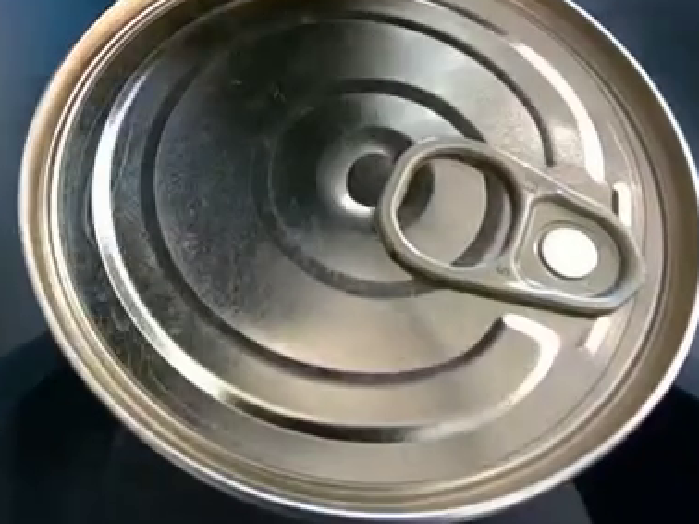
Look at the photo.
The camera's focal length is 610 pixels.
<question>vertical offset, wrist-cam image, gripper line to the tin at pixel 363,213
Report lengths in metres.</question>
<answer>I'd say 0.028m up.</answer>
<question>Range to the tin at pixel 363,213 in metres?</question>
<answer>The tin at pixel 363,213 sits about 0.086m away.</answer>
